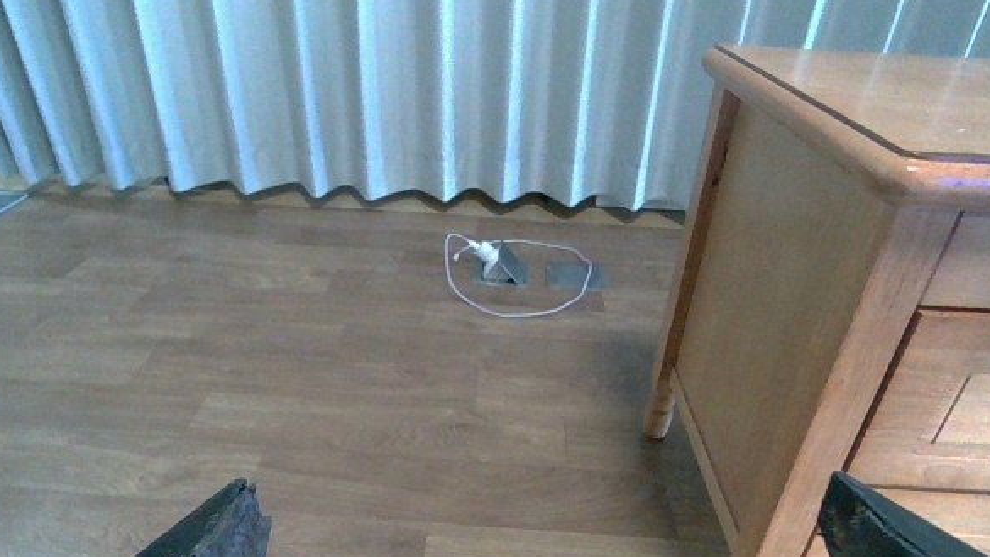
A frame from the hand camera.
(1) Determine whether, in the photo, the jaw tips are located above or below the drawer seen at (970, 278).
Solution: below
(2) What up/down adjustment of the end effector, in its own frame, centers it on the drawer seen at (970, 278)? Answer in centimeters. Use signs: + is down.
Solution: 8.9
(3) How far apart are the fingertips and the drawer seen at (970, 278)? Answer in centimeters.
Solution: 43.8
